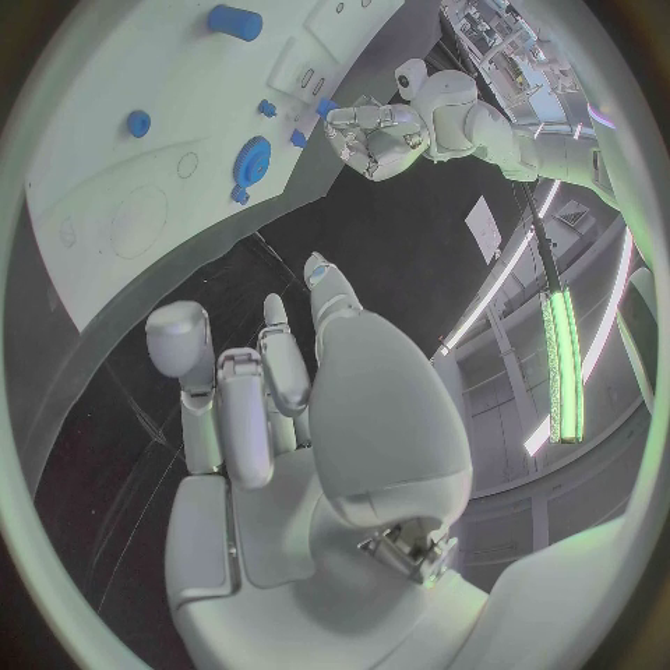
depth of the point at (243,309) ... 0.832 m.
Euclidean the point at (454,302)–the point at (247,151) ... 1.240 m.
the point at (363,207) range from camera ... 0.941 m.
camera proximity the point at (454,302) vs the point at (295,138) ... The point at (295,138).
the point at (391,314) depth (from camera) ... 1.091 m.
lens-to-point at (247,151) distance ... 0.176 m.
